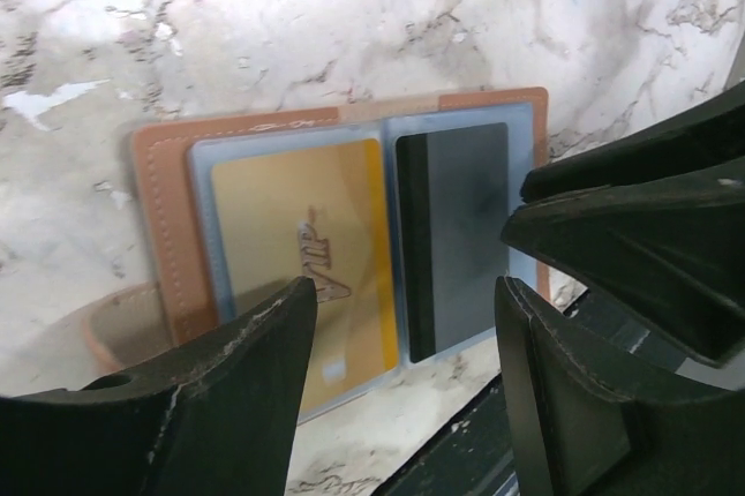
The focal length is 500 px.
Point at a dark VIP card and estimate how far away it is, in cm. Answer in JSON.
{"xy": [452, 162], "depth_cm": 18.2}
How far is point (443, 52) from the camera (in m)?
0.184
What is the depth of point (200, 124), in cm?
13.5
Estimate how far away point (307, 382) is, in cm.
16.3
